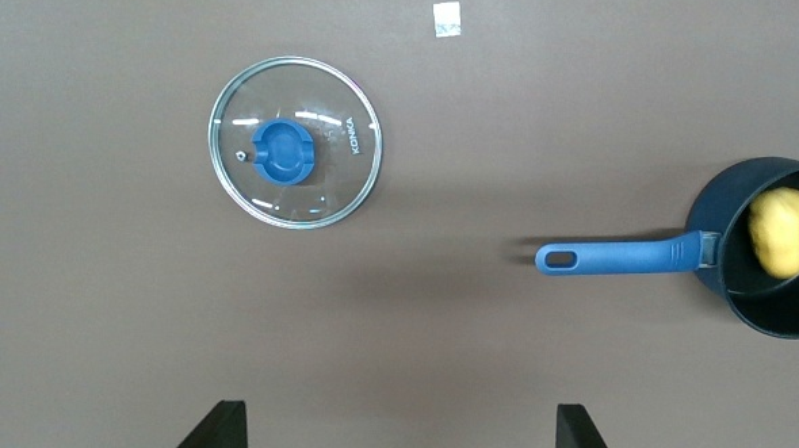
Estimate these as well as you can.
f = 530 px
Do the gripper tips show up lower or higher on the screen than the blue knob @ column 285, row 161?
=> lower
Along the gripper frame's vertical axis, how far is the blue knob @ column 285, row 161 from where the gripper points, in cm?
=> up: 8.4 cm
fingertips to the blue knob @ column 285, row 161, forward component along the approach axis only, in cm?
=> 32.6 cm
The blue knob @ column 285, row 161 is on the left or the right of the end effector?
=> left
